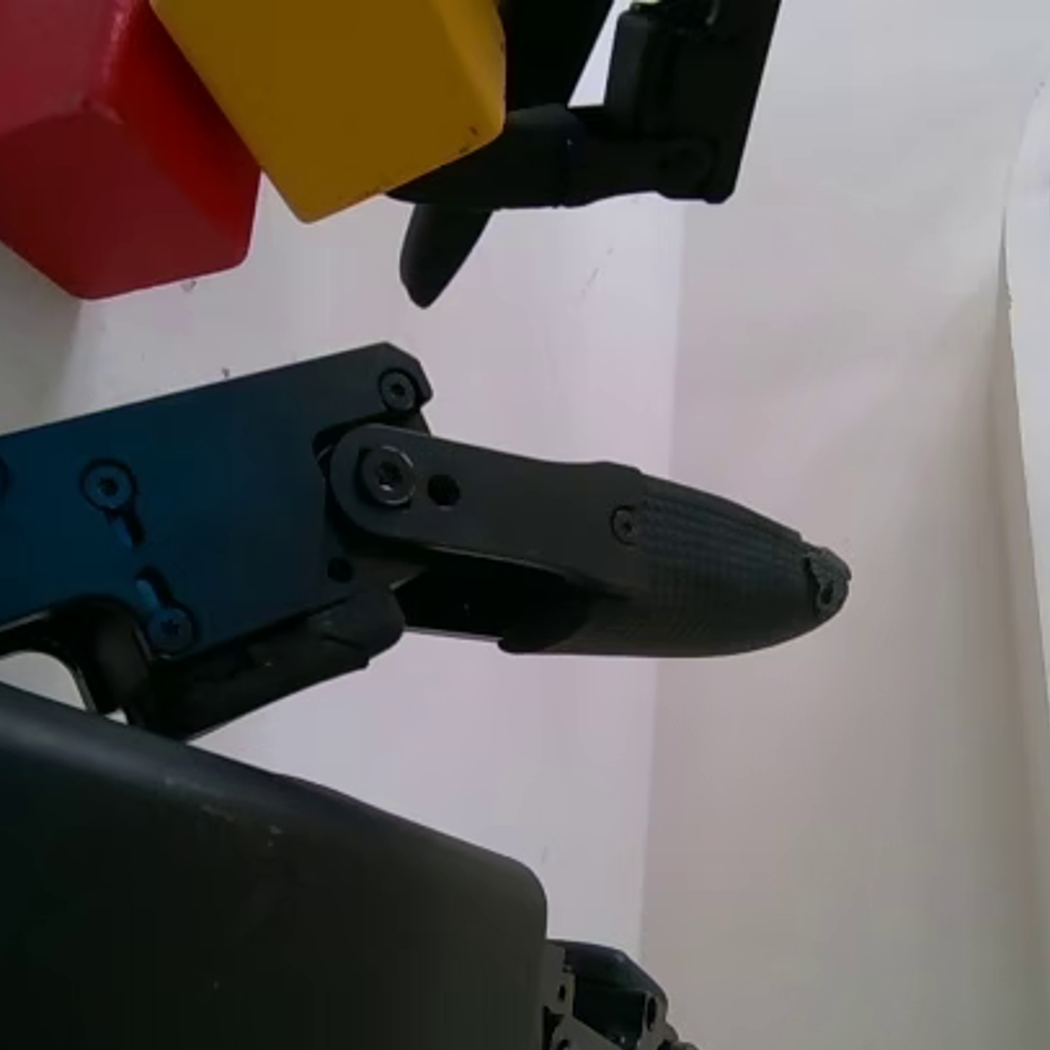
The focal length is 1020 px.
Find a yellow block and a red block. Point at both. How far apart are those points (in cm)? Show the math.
Yellow block: pixel (352, 96), depth ≈ 17.3 cm
Red block: pixel (76, 135), depth ≈ 17.6 cm
Offset across the image ≈ 4.9 cm
Depth offset = 17.6 − 17.3 = 0.3 cm
Distance = √(offset across the image² + depth offset²) = √(4.9² + 0.3²) = 4.9 cm
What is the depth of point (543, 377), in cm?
52.5
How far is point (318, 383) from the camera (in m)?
0.092
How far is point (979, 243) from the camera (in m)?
0.748
